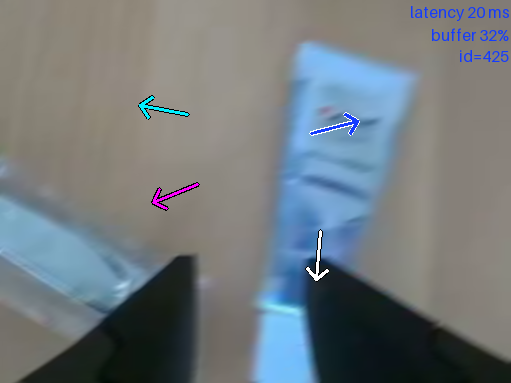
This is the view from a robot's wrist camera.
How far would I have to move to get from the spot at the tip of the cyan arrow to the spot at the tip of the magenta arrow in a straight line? I get 2.9 centimeters.
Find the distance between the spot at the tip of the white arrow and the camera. 9.8 centimeters, roughly.
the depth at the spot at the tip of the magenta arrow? Around 15.3 centimeters.
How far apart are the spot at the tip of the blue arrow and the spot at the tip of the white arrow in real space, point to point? My estimate is 7.6 centimeters.
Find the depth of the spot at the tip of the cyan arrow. Maybe 15.6 centimeters.
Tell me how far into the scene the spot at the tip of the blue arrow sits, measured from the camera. The depth is 16.2 centimeters.
